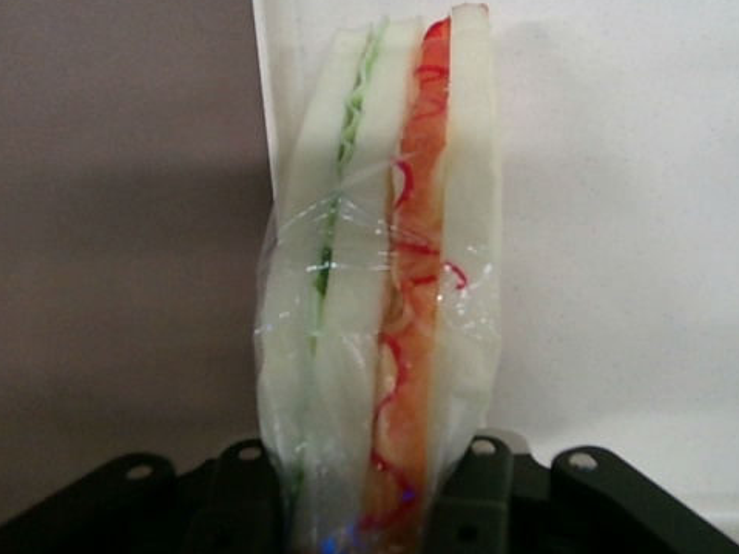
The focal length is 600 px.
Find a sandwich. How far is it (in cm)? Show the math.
Position in the image: (383, 293)
Edges: (266, 287), (499, 287)
Span in pixels = 499 - 266 = 233 px
Real span ≈ 5.2 cm
Distance from the camera = focal length · real span / span in pixels = 600 · 5.2 / 233 = 13.4 cm
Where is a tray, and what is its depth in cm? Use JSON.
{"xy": [699, 139], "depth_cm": 20.2}
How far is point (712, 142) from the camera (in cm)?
20.2
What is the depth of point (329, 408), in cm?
11.6
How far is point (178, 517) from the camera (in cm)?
9.1
